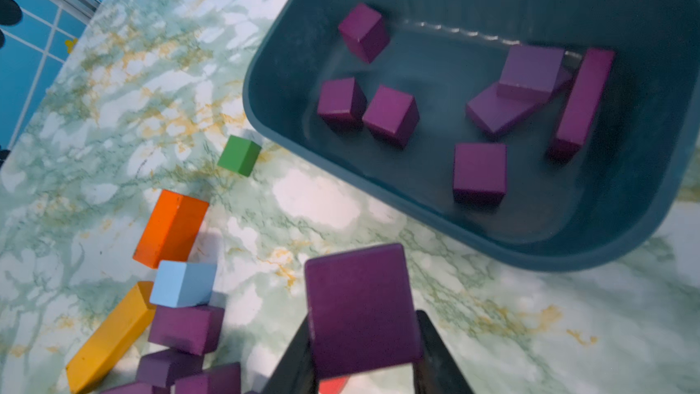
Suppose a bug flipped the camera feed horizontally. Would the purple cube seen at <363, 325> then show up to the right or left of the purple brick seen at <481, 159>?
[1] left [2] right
2
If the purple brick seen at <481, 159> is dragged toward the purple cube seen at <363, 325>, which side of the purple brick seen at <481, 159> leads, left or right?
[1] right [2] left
2
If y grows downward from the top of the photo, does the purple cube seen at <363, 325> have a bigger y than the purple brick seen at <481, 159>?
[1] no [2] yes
2
